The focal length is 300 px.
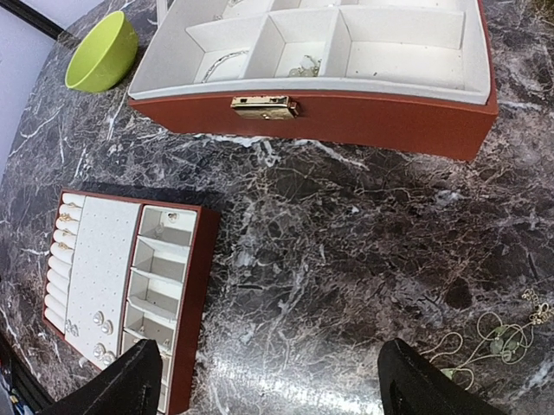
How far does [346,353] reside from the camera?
0.153 meters

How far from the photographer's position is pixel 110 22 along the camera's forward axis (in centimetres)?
29.4

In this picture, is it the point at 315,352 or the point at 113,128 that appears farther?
the point at 113,128

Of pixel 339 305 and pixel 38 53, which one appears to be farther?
pixel 38 53

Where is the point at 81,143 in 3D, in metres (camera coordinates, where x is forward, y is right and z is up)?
(0.322, -0.239, 0.082)

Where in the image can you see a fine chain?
(489, 341)

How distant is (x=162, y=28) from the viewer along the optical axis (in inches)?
7.80

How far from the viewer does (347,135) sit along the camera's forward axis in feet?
0.546

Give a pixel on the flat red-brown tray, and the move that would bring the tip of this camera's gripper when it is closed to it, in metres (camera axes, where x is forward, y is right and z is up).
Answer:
(105, 260), offset (0.126, -0.137, 0.008)

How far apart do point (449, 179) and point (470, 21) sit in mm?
94

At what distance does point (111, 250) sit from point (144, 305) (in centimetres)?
5.6

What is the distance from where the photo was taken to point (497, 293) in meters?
0.125

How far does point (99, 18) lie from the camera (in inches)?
17.04

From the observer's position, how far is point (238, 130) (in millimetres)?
207

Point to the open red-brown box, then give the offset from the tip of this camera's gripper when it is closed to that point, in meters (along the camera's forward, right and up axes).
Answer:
[363, 121], offset (0.050, 0.049, 0.097)

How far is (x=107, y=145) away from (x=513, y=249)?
14.51 inches

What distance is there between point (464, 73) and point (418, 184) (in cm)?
8.2

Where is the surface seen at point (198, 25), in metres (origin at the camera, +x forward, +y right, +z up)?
(0.214, -0.059, 0.154)

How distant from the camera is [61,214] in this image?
265 mm

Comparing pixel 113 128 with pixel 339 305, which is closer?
pixel 339 305
